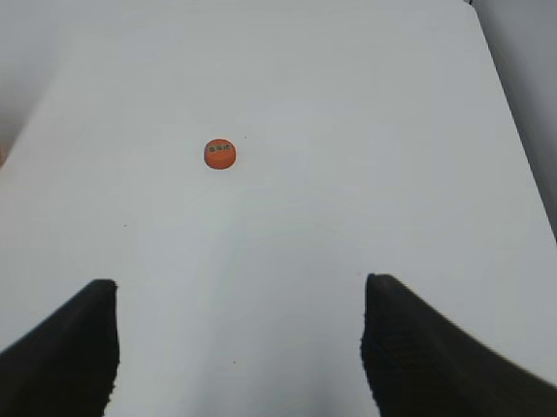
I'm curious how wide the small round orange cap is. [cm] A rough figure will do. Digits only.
3
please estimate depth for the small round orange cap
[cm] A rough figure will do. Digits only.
43
